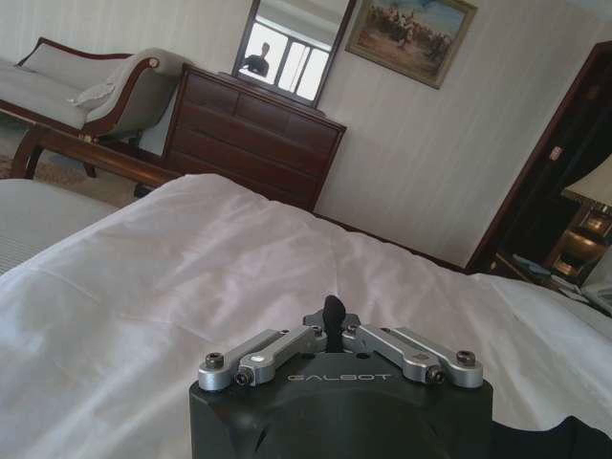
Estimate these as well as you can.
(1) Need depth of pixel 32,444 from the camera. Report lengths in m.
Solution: That's 0.32m.
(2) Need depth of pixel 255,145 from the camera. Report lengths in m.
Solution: That's 2.64m.
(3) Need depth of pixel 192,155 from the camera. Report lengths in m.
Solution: That's 2.66m.
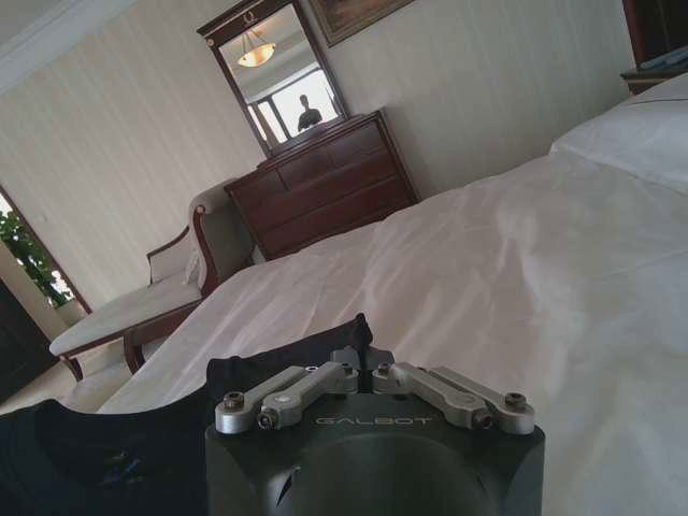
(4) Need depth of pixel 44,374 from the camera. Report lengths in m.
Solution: That's 4.10m.
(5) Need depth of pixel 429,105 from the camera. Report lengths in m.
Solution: That's 2.94m.
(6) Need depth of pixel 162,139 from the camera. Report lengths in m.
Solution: That's 3.31m.
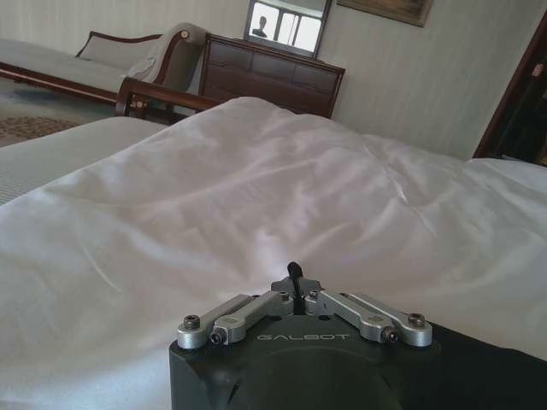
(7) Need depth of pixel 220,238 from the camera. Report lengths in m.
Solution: That's 0.33m.
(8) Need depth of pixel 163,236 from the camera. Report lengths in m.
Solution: That's 0.30m.
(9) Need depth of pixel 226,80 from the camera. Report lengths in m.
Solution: That's 2.81m.
